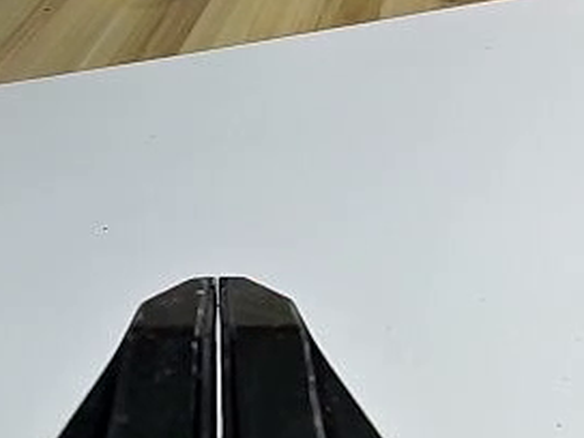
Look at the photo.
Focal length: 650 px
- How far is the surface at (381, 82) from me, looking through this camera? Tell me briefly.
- It's about 13.2 in away.
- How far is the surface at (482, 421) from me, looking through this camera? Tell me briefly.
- It's about 7.9 in away.
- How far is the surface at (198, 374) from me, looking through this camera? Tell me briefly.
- It's about 2.8 in away.
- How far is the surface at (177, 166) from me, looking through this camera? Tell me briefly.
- It's about 13.3 in away.
